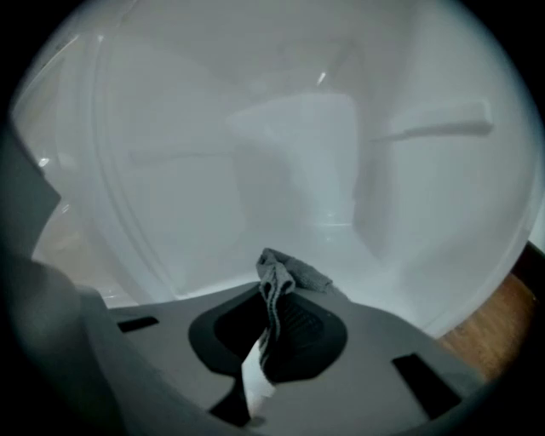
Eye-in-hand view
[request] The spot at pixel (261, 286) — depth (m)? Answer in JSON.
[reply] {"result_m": 0.085}
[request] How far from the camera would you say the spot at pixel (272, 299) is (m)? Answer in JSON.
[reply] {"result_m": 0.080}
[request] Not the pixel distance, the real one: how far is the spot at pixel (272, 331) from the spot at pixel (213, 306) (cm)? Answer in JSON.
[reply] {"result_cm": 5.8}
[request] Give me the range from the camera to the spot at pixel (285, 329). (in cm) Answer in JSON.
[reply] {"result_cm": 8.0}
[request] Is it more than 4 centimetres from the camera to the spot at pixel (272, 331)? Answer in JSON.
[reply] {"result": true}
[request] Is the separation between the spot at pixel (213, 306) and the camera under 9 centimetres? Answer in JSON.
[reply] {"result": true}
